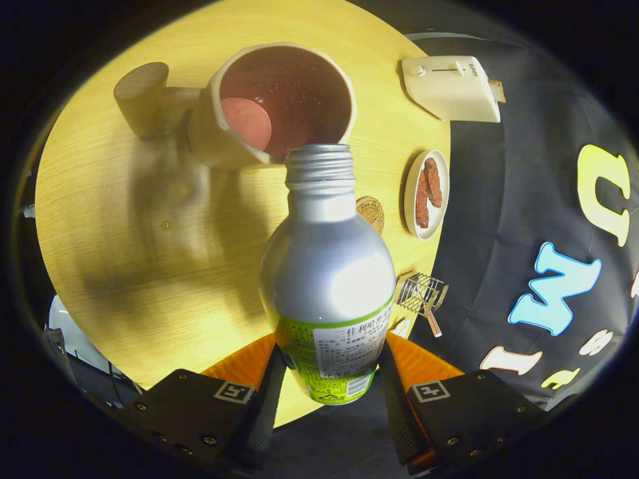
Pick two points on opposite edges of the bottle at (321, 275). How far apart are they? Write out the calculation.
Actual size ≈ 5.6 cm
Edge pixels: (261, 298), (388, 250)
Apparent size = √((388 - 261)² + (298 - 250)²) = 136 px
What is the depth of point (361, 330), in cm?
8.2
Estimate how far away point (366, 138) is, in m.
0.26
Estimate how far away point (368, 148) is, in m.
0.27
